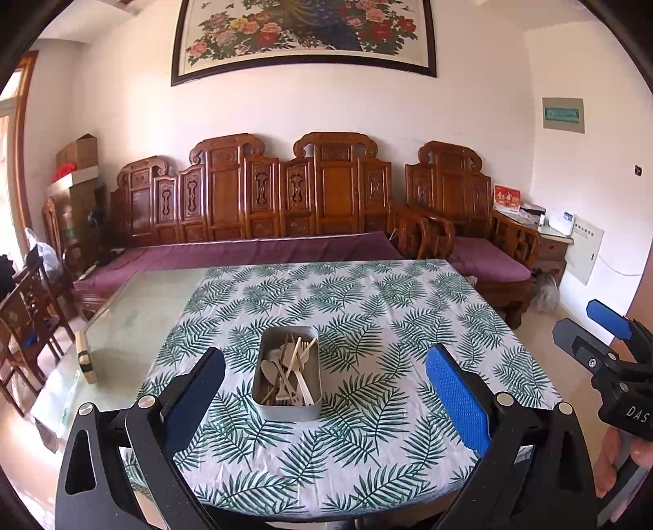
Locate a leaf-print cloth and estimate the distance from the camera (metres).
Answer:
[408,326], 0.622 metres

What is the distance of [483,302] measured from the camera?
70.3 centimetres

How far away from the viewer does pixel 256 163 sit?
1.404 metres

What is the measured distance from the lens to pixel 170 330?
590mm

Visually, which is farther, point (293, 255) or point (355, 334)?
point (293, 255)

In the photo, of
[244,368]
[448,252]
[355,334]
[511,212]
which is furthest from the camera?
[511,212]

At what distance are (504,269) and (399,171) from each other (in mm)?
902

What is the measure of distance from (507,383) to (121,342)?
39.36 inches

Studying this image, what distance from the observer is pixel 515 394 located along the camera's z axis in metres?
0.392

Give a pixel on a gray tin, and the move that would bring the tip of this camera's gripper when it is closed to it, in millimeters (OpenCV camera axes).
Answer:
[288,410], offset (-63, 186, 242)

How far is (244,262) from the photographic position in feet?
3.951

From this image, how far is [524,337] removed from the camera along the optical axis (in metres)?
1.194

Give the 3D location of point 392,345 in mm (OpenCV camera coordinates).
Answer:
(156, 161, 566)

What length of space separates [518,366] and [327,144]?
4.802 ft

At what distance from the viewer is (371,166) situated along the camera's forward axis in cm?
144.1

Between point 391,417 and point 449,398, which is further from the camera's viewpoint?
point 391,417

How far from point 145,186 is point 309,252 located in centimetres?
132.4

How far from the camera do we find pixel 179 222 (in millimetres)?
1467

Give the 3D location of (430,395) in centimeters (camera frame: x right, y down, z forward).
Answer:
(20.9, 23.6, 43.2)

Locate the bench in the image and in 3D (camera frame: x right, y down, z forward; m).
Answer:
(272,251), at (-0.286, -0.137, 1.312)
